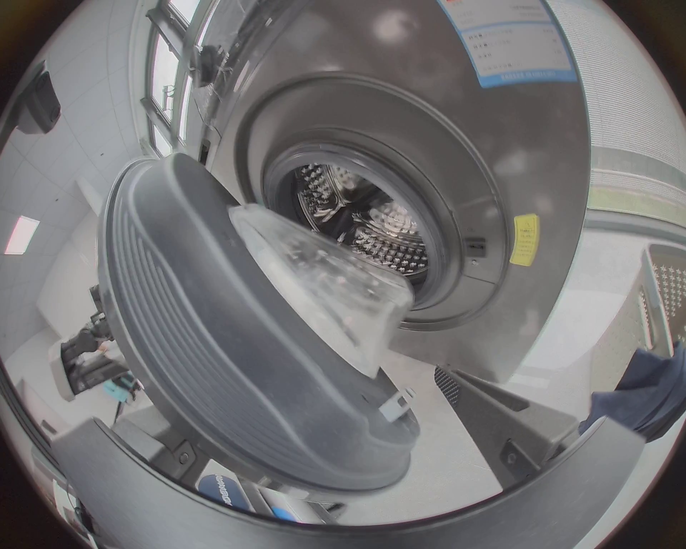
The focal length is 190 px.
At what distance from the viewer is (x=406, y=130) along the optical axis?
0.12 metres

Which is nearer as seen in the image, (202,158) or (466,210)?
(466,210)

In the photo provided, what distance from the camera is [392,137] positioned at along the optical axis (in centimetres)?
12.6

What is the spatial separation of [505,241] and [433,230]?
2.73 inches

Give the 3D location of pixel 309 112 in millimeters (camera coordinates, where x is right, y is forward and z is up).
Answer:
(-31, 137, 149)

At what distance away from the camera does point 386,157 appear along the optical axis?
143 millimetres

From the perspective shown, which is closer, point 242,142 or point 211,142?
point 242,142

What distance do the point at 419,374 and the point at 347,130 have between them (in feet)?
2.03

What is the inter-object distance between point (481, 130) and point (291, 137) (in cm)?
18.0

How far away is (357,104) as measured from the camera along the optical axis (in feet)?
0.38

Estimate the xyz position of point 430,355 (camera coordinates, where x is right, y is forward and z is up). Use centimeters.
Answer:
(22.8, 44.1, -21.3)

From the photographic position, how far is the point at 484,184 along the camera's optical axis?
0.11 metres

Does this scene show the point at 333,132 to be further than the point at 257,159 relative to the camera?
No

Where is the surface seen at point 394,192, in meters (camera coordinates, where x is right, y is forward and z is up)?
(0.049, 0.168, 0.078)

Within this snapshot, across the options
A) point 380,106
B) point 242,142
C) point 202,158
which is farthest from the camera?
point 202,158

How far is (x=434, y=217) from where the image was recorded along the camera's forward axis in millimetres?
165

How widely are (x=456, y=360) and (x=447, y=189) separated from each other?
0.41m

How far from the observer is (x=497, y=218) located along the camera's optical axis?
12.4 centimetres

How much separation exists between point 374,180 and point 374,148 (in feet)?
0.11

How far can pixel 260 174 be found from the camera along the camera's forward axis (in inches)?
9.97

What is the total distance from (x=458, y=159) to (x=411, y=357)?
1.890ft

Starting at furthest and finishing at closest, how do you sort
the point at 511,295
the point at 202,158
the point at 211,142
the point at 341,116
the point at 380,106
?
the point at 202,158
the point at 211,142
the point at 511,295
the point at 341,116
the point at 380,106

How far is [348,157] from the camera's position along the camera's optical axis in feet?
0.53
